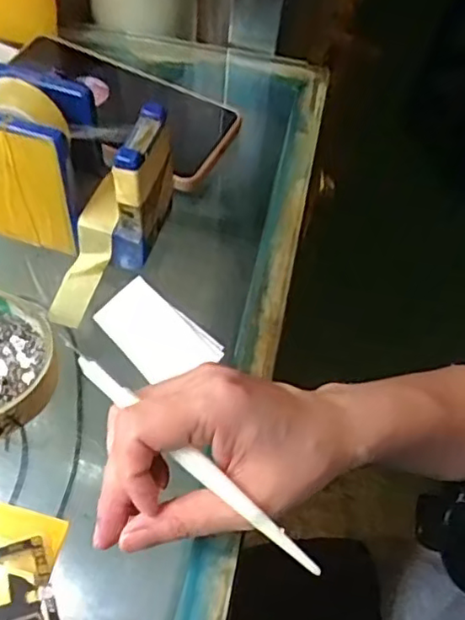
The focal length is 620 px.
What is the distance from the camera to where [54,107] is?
1.074 ft

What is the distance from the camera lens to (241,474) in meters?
0.26

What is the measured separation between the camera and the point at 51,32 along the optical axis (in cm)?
49.2

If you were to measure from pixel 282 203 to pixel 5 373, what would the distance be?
0.21 metres

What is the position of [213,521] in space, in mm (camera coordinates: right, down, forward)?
(-8, 93, 260)

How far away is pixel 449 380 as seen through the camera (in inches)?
14.18

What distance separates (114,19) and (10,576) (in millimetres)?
436

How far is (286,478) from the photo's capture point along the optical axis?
0.27 metres

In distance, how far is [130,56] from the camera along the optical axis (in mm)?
513

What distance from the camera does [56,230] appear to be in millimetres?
367

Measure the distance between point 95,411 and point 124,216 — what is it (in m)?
0.23

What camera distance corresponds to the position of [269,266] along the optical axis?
15.48 inches

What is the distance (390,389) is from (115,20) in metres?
0.37

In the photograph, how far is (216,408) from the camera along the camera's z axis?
0.825ft

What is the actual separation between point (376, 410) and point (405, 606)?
238 millimetres

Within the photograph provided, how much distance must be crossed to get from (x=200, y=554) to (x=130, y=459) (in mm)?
73

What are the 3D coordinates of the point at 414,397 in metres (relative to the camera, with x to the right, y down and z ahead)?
(0.095, 0.048, 0.328)

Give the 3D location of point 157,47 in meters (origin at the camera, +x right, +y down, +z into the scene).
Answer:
(-0.058, -0.190, 0.510)
